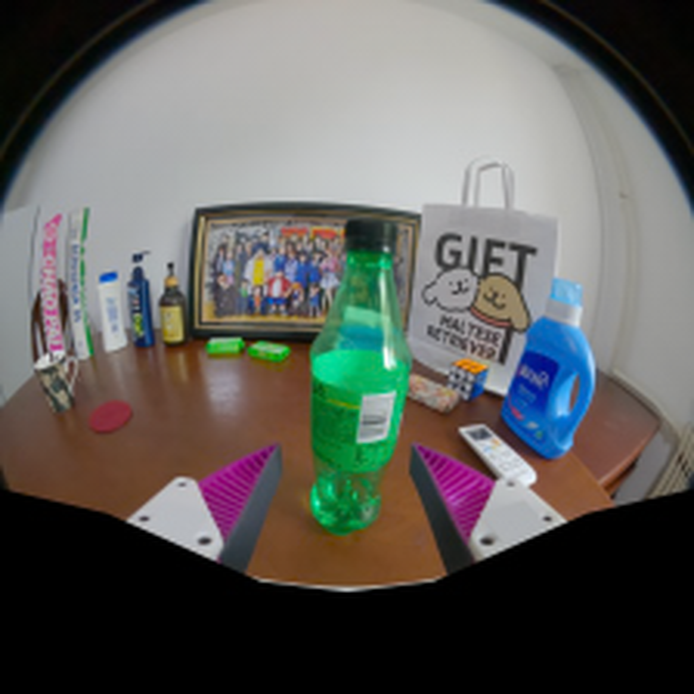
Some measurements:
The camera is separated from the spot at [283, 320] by 66.4 centimetres.
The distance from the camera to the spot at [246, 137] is 56.5 centimetres.
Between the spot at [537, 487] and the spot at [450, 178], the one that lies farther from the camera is the spot at [450, 178].
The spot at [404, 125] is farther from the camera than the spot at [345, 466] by 43.2 centimetres.
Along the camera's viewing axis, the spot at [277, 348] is 56.6 centimetres out.
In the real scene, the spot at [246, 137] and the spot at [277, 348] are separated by 62.7 centimetres, point to point.
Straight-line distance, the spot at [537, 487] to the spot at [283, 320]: 63.1 centimetres.
